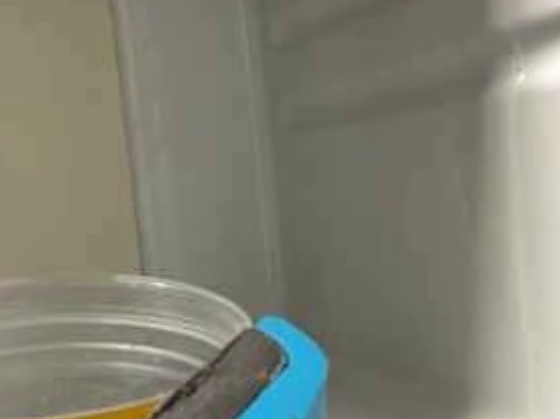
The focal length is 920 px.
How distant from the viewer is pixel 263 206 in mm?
469

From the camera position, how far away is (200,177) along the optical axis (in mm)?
462

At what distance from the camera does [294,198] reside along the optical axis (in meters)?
0.45

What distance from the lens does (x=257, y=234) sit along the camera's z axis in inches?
18.48

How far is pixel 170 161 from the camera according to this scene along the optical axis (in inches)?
18.05

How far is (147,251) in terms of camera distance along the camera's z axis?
45.4 centimetres

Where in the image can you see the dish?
[27,369]

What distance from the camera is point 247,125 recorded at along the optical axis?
0.47 metres

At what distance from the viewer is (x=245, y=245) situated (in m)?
0.47

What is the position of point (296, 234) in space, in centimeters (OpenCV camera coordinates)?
(0.8, 1.3, 45.6)

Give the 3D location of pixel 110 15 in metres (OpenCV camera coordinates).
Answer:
(-0.081, -0.093, 0.446)
